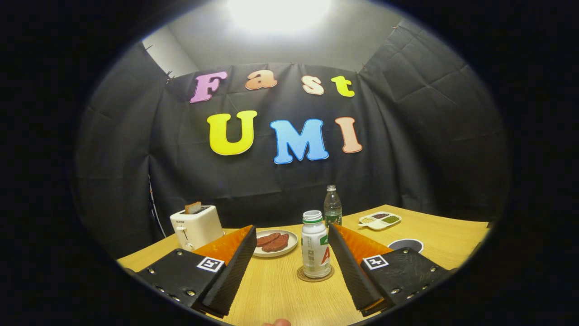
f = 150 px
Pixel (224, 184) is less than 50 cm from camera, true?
Nope.

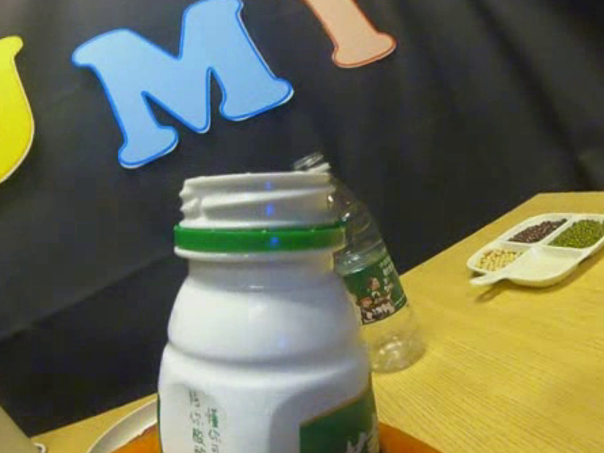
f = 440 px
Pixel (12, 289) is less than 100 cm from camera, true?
Yep.

